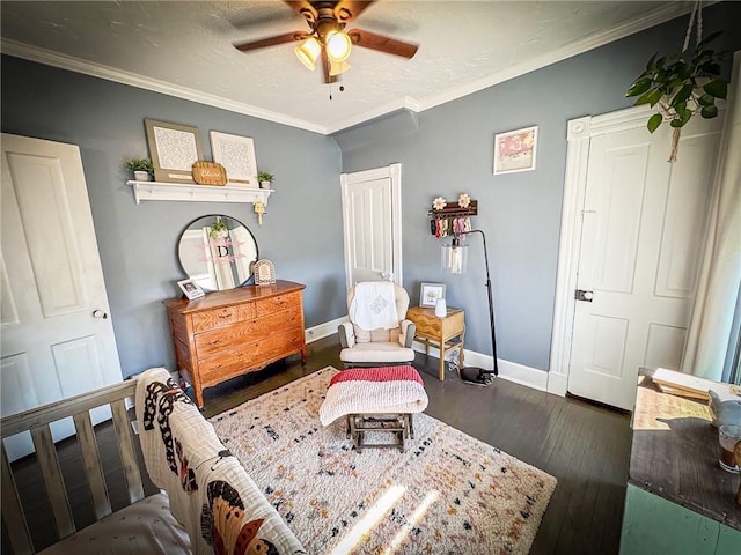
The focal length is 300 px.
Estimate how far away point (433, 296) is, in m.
3.078
